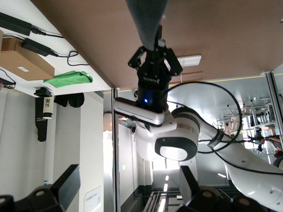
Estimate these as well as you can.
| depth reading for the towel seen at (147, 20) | 30.6 cm |
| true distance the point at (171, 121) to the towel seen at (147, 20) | 22.5 cm |
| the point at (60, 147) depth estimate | 252.9 cm |
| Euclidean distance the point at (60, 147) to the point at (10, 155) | 59.3 cm |
